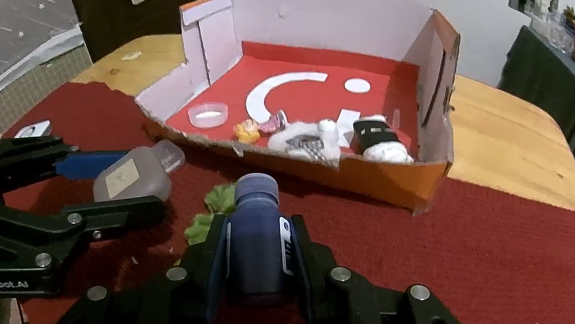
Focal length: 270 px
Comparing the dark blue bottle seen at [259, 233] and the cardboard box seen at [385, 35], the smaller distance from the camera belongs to the dark blue bottle.
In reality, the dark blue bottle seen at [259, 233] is three centimetres wide.
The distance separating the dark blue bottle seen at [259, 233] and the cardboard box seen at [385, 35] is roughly thirty centimetres.
